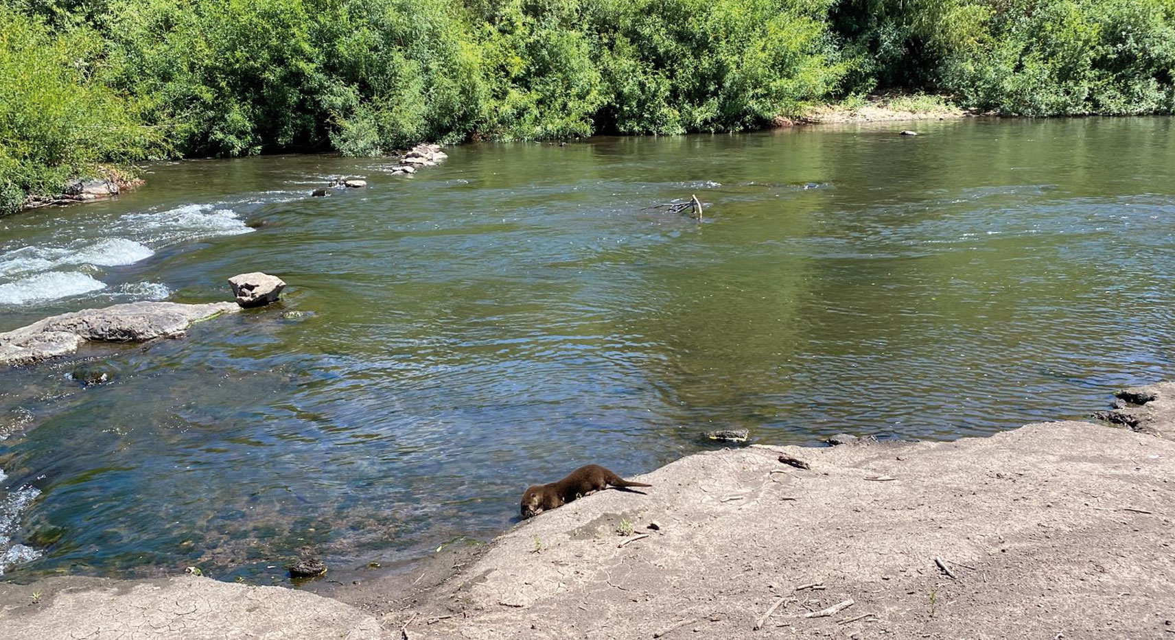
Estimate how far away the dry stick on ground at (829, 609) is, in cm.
443.0
